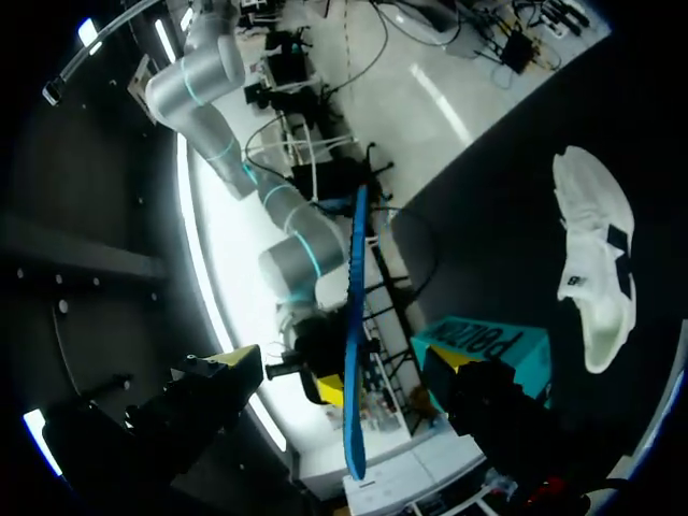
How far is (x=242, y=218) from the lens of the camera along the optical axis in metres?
3.024

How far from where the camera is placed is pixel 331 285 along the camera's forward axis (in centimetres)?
302.4

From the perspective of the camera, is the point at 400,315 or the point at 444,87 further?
the point at 400,315

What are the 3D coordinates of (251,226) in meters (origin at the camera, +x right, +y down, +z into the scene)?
(-1.364, -0.551, 3.039)

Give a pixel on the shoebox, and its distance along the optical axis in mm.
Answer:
(484, 343), 408 mm

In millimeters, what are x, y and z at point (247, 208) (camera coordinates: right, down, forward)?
(-1441, -833, 3051)

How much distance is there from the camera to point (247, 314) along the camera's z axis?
292.3 cm

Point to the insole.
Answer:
(353, 323)

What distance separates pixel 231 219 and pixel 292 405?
296.0cm

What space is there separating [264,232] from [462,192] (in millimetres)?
2991

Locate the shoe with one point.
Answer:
[591,258]

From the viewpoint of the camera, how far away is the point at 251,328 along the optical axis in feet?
9.556

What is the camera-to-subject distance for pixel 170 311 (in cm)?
240.7

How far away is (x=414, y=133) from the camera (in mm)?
1517

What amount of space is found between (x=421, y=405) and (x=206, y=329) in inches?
127.33

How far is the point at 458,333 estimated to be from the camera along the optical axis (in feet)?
1.716

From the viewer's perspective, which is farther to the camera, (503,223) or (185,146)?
(185,146)

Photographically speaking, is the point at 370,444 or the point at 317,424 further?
the point at 317,424

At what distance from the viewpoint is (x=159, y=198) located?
2.506m

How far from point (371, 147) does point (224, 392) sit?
2613 mm
